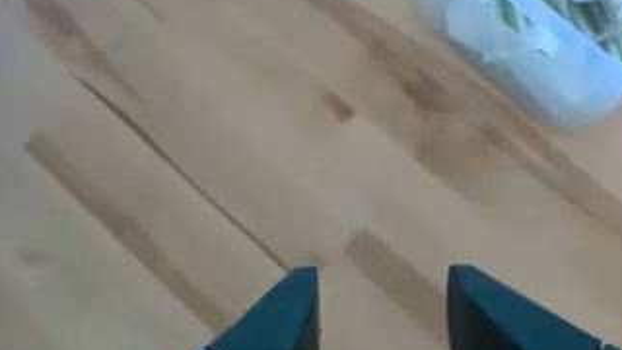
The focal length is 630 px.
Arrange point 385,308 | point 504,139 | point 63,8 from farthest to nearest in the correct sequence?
point 63,8 > point 504,139 > point 385,308

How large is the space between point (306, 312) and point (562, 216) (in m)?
0.26

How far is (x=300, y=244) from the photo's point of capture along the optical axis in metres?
0.31

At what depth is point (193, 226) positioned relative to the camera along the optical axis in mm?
311

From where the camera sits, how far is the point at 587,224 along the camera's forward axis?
0.31 m

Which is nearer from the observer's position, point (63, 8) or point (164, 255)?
point (164, 255)

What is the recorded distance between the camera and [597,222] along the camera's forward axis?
12.38 inches

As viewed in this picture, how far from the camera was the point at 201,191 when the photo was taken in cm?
31.8

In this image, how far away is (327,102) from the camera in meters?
0.34

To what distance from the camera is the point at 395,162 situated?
0.33 meters

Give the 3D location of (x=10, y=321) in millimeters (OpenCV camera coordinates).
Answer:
(-138, 68, 294)

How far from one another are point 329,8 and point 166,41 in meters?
0.09

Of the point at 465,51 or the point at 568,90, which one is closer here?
the point at 568,90

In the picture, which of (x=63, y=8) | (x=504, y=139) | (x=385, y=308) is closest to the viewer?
(x=385, y=308)

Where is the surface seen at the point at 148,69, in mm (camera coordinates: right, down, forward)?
(-86, -56, 342)

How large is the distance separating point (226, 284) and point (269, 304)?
0.715 ft

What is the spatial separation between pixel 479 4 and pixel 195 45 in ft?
0.49

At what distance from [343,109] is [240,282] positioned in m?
0.10

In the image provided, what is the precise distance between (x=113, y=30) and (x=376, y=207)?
17.2 centimetres

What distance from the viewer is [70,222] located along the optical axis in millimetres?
311

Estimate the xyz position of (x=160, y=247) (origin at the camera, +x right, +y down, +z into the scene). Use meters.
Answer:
(-0.072, 0.035, 0.307)

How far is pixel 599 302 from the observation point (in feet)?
0.98

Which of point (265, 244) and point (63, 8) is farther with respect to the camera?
point (63, 8)
